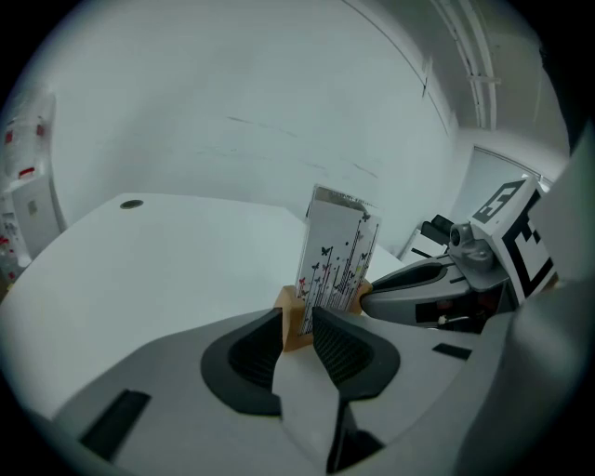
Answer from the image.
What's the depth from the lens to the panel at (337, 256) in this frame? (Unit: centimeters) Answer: 11.0 centimetres.
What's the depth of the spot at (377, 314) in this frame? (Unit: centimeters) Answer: 11.0 centimetres.
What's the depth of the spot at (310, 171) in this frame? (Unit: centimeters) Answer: 71.4 centimetres.
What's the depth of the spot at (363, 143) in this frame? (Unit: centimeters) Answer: 73.6 centimetres.
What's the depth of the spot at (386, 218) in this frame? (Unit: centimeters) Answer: 118.9 centimetres.
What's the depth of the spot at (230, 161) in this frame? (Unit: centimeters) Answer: 54.1 centimetres.
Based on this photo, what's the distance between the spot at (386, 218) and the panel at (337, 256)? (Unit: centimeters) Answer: 135.7 centimetres.
